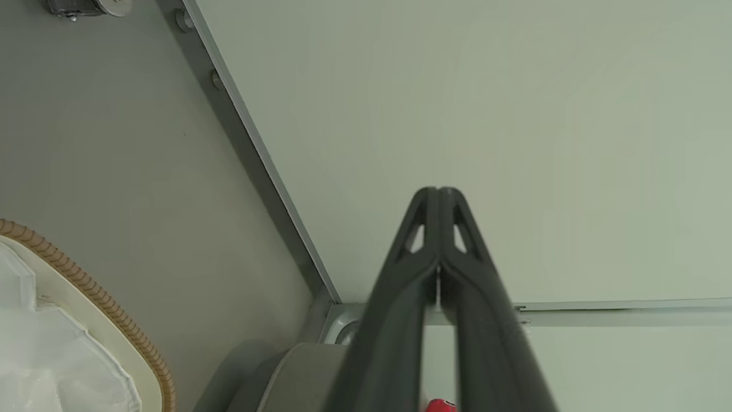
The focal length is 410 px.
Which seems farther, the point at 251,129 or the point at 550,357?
the point at 550,357

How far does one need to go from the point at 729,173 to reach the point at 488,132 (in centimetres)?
36.4

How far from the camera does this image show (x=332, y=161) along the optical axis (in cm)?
71.5

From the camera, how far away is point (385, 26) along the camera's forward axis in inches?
21.50

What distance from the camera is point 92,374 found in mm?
436

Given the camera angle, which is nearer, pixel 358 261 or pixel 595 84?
pixel 595 84

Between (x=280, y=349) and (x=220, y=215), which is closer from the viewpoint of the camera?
(x=220, y=215)

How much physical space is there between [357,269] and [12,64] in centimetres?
61.9

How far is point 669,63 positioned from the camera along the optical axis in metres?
0.462

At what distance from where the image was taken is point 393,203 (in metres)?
0.739

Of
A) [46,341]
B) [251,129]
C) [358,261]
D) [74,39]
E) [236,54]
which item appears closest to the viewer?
[46,341]

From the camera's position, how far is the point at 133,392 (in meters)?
0.451

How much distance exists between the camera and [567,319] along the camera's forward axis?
0.818m

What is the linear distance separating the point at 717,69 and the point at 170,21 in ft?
2.588

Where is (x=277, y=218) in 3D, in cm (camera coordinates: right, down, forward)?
(-18.0, 2.5, 88.5)

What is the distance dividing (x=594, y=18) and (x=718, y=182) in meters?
0.326

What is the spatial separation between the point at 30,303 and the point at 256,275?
1.470 ft

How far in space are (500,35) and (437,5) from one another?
0.307 feet

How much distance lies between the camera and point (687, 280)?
0.672m

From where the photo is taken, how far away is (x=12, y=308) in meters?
0.369

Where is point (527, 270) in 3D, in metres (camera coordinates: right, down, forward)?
(0.313, 0.127, 0.764)

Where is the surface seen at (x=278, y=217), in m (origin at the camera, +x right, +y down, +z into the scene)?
(-0.179, 0.022, 0.885)

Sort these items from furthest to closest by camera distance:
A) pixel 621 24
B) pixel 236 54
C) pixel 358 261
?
pixel 358 261, pixel 236 54, pixel 621 24
